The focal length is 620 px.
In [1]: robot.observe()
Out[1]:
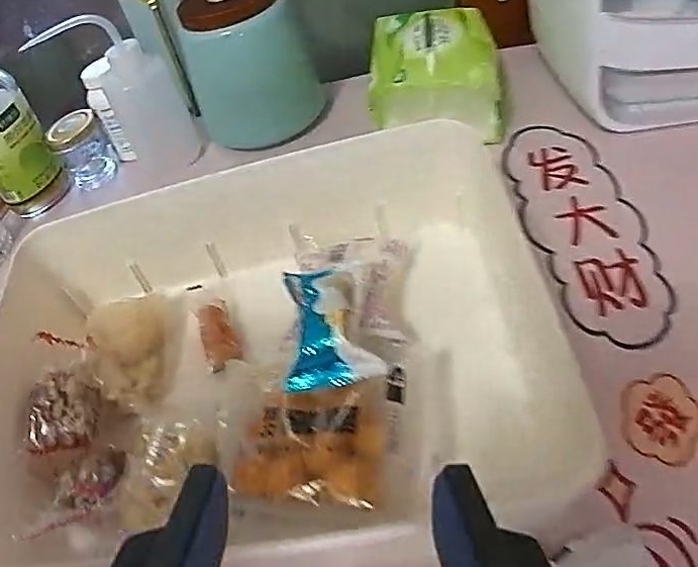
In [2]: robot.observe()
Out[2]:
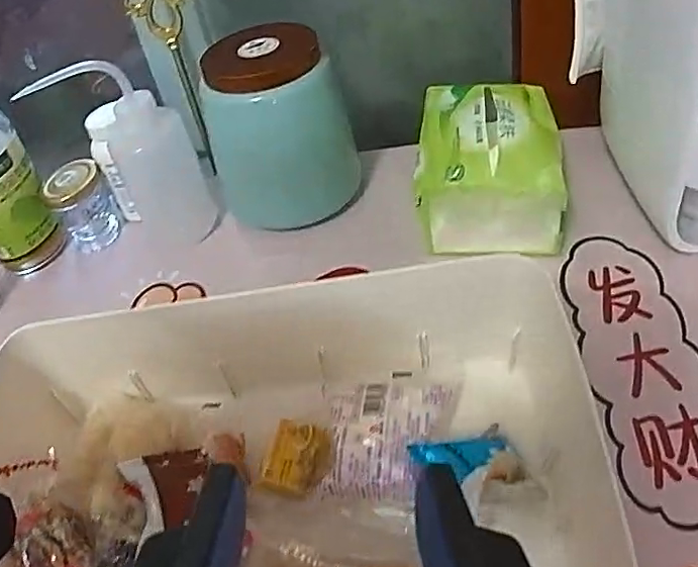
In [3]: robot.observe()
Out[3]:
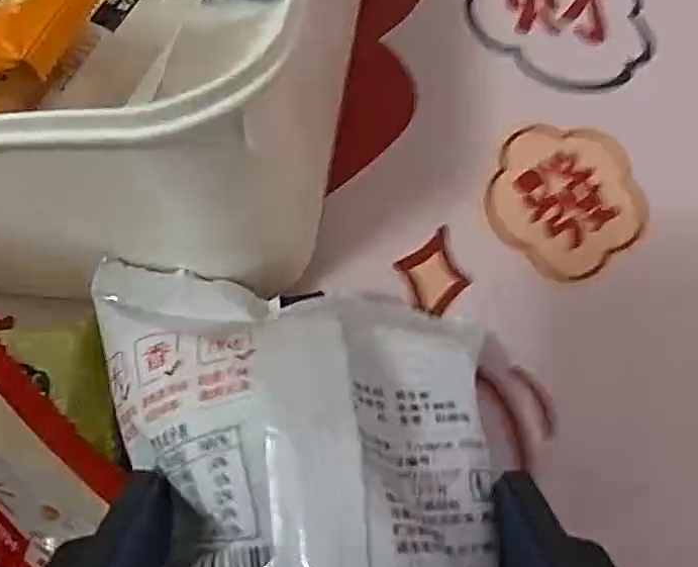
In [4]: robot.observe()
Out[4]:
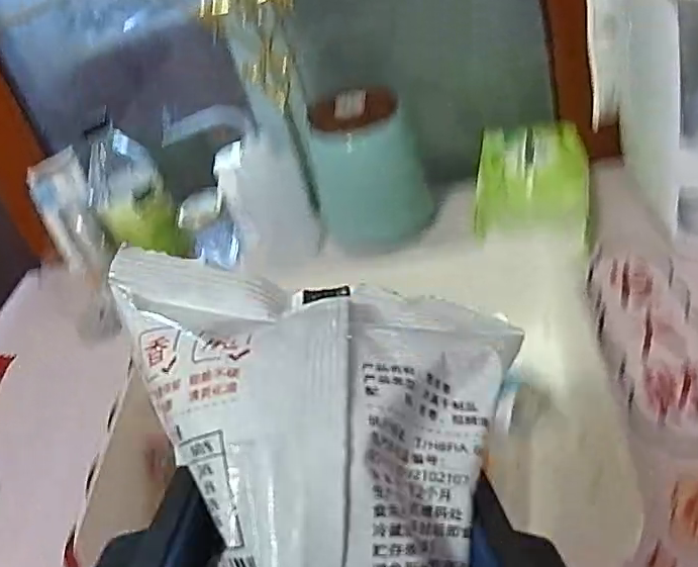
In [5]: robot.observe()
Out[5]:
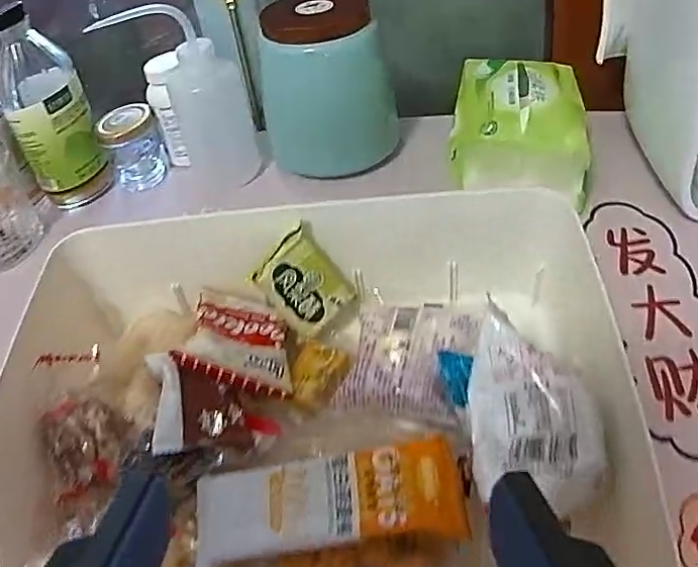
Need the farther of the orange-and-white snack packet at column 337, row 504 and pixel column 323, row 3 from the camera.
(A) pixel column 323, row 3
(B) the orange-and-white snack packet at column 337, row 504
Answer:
A
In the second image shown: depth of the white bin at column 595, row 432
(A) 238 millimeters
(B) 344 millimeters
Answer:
A
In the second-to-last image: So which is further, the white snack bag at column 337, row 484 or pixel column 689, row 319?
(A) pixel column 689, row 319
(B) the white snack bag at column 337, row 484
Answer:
A
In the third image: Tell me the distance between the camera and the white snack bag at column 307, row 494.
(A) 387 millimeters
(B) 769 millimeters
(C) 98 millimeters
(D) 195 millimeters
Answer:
C
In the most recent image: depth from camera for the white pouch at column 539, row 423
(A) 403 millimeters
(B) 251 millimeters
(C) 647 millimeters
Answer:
B
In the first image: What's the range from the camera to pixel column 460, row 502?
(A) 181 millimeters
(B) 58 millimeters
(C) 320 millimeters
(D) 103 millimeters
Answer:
D
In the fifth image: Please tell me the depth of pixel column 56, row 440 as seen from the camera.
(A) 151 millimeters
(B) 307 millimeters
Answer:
B
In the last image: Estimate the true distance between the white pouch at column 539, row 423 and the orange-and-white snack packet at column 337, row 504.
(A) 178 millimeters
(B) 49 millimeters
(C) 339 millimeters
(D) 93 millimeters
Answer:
D
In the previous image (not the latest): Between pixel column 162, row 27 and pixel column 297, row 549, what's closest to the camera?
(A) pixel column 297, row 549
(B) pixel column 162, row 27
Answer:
A
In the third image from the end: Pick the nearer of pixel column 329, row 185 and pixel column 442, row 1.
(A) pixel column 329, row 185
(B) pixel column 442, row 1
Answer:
A
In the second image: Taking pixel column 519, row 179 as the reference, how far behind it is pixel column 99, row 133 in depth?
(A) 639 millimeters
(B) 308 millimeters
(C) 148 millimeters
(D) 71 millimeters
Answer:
D
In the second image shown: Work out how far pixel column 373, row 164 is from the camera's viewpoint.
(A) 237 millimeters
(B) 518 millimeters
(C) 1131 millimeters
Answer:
B
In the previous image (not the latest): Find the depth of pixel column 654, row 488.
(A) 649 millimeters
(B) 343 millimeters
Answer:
B
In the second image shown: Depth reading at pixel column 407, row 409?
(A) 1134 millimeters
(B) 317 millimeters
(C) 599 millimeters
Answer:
B
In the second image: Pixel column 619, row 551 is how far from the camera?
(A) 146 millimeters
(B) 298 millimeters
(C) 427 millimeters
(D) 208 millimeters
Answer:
D
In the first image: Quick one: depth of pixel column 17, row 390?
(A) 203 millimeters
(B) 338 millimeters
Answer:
B
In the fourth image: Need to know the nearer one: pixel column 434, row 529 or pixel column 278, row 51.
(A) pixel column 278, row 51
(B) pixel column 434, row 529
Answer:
B
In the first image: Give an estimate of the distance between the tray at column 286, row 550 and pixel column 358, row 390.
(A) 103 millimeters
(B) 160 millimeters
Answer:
A
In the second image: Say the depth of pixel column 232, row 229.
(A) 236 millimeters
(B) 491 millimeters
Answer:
B
